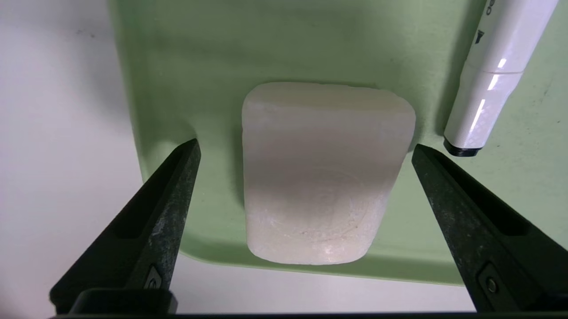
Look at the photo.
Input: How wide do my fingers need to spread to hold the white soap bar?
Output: A grasp on the white soap bar requires a jaw opening of about 2.3 inches.
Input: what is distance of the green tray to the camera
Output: In camera coordinates, the green tray has a depth of 4.0 inches.
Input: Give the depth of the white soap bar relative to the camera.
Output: The depth of the white soap bar is 4.2 inches.
